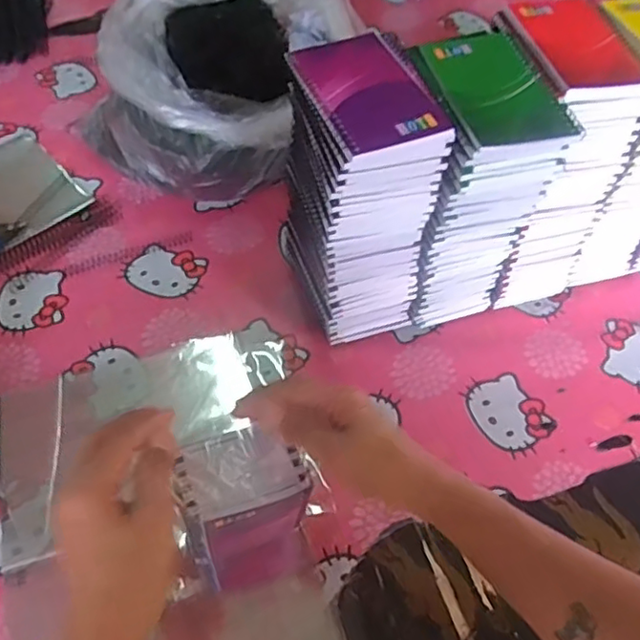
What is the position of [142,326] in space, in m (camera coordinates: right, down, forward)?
(-0.192, 0.007, 0.676)

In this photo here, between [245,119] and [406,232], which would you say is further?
[245,119]

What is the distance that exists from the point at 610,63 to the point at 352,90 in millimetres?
236

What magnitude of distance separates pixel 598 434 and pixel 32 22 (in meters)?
1.00

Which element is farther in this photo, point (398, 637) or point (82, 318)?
point (82, 318)

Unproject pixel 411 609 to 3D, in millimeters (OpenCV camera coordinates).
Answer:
(77, 245, 527)

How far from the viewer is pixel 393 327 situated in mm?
672

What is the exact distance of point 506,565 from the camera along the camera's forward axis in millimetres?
400

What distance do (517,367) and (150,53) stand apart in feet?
1.72

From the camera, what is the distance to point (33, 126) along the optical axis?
2.814 feet

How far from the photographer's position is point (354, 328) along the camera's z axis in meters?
0.64

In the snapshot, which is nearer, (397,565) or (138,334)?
(397,565)

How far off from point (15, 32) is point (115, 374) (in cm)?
64.2

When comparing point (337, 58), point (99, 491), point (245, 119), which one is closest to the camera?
point (99, 491)

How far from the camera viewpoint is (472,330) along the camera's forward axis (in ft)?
2.26

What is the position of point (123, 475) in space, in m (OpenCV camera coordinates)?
(-0.115, 0.091, 0.366)

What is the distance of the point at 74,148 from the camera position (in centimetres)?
82.9

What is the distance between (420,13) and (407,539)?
0.90 metres

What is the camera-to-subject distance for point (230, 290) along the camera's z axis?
707 millimetres

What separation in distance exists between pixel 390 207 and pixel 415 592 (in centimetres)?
32.8

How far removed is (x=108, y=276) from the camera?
71.5cm

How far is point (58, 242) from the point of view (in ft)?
2.42

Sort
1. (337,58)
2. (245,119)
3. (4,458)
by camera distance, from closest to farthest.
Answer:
(337,58)
(4,458)
(245,119)
